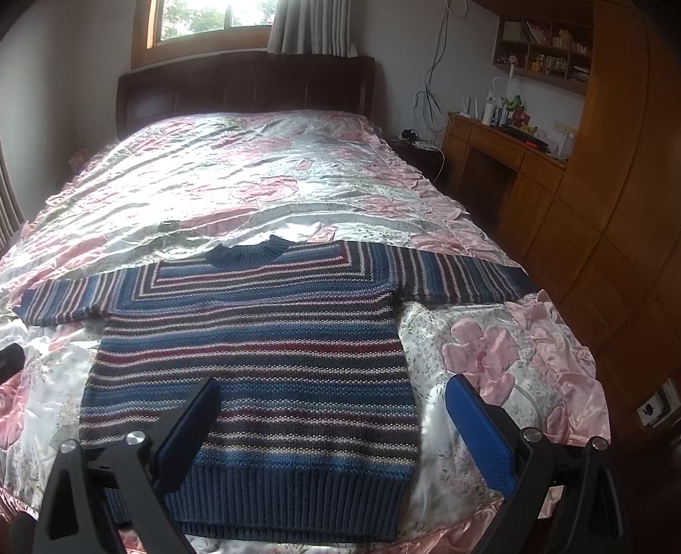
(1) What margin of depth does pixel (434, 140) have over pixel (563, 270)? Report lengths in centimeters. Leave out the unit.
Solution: 89.9
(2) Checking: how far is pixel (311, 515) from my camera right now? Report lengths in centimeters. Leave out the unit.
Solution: 22.2
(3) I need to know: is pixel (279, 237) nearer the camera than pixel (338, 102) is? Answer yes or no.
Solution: Yes.
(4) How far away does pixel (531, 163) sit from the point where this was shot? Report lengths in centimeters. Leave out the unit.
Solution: 129.1
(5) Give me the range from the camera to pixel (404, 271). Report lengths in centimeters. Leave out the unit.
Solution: 53.3
